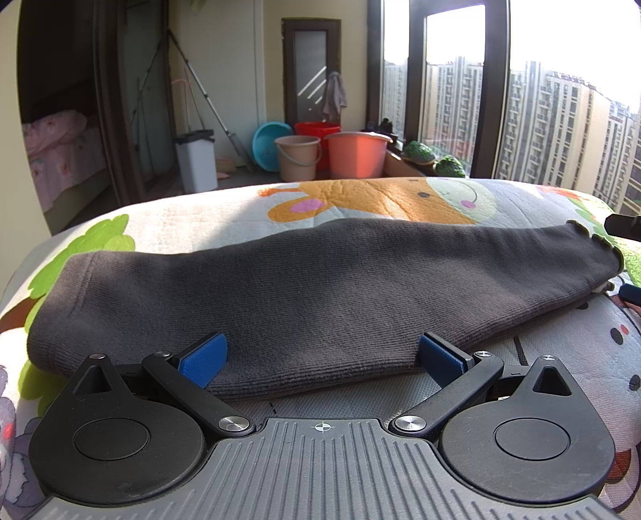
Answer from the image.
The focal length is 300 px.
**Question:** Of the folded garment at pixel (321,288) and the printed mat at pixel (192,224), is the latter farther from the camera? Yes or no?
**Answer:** Yes.

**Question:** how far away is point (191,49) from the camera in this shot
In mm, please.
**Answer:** Approx. 1515 millimeters.

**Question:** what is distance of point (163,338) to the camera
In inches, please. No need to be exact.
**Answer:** Approx. 6 inches.

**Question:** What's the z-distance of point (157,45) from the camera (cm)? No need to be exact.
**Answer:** Approx. 140 centimeters.

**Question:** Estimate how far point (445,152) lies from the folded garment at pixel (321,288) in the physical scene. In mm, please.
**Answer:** Approx. 1457 millimeters.

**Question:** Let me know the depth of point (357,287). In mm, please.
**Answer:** Approx. 168 millimeters.

